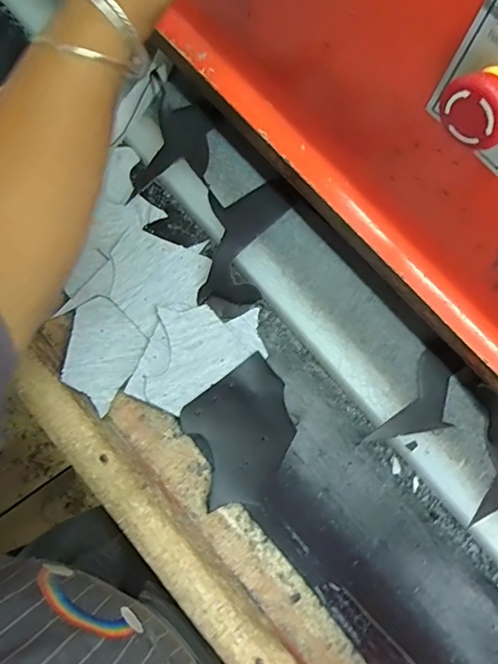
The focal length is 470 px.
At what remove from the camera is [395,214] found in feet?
1.242

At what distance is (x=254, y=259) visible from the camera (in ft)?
1.519

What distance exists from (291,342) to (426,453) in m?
0.162

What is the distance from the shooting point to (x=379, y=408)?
434 millimetres

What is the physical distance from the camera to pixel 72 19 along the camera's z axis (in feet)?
0.864

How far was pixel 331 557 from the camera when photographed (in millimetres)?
421

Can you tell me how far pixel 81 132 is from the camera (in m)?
0.286

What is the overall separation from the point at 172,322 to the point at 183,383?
0.206 ft

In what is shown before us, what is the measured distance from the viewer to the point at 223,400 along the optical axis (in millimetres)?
449

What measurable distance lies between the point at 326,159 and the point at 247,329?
0.177 m

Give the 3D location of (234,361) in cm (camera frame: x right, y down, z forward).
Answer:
(-1.4, 2.9, 46.6)

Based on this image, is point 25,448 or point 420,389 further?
point 25,448

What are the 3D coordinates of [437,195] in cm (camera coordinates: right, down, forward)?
(13.0, -9.5, 32.7)

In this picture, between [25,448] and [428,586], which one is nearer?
[428,586]

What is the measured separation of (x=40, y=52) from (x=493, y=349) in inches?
14.75

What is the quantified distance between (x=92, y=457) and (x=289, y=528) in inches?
7.20

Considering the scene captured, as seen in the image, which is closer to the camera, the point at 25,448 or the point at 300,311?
the point at 300,311

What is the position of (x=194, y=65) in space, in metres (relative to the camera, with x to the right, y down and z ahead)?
(-0.051, -0.248, 0.440)

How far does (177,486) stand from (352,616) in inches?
7.35

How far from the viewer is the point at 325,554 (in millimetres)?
420

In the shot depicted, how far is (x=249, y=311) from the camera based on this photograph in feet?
1.579
